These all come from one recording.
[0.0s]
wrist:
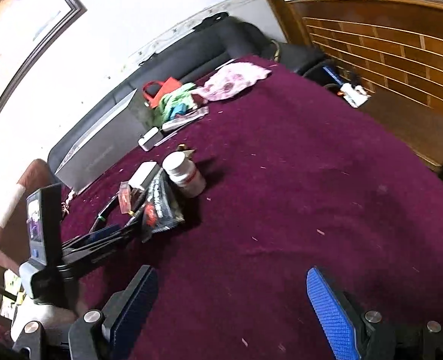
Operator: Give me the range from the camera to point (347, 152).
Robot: About 8.9in.
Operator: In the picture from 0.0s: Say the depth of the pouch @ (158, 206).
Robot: About 11.2in.
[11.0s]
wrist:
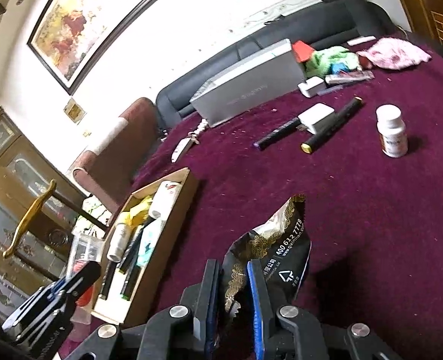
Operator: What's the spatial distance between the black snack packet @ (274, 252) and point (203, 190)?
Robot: About 12.3in.
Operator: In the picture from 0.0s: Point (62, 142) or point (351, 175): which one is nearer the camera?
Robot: Point (351, 175).
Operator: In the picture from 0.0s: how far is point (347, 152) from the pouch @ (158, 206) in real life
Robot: About 9.1in.
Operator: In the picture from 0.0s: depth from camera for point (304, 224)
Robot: About 7.8in.
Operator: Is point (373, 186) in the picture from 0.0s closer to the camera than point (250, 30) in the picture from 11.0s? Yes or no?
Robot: Yes.
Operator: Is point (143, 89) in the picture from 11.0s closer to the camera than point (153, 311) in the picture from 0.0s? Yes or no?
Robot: No.
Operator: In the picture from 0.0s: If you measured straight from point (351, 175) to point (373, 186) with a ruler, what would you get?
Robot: About 1.0in.
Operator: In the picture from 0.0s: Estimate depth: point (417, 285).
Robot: About 4.3in.
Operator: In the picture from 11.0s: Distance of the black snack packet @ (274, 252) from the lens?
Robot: About 4.8in.
